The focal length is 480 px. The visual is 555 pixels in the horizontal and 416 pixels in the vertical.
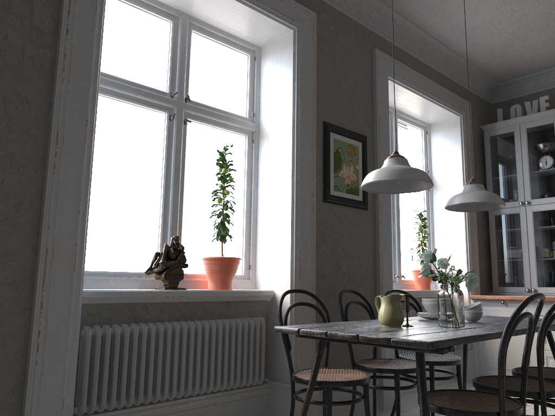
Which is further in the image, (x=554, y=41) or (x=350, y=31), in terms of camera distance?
(x=554, y=41)

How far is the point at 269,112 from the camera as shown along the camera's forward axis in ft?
11.7

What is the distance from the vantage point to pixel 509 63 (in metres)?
5.12

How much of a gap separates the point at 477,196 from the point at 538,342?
1021 mm

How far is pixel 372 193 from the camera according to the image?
12.9ft

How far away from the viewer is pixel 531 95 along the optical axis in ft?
18.1

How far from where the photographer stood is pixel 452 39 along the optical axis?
4.64 meters

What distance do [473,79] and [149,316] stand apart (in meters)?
4.45

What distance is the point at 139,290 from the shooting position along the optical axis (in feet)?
8.62

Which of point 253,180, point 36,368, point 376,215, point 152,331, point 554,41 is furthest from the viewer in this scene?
point 554,41

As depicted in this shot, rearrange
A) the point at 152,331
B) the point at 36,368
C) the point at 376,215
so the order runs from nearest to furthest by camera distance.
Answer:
the point at 36,368
the point at 152,331
the point at 376,215

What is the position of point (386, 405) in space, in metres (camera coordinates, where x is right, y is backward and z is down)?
(0.67, -3.68, 1.52)

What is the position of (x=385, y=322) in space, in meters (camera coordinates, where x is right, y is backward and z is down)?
(0.45, -2.49, 0.59)

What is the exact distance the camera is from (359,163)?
151 inches

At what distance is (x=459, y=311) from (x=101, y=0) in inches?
95.6

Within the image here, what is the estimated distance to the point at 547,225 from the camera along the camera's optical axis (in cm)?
487

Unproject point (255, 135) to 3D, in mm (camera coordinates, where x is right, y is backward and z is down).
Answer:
(-325, -3610, -548)

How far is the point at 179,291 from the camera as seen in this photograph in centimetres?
279

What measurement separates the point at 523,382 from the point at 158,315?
1.90m

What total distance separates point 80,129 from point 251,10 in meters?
1.52

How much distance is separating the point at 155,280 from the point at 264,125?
1.39 meters

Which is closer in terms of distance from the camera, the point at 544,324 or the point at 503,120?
the point at 544,324

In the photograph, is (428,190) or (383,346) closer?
(383,346)
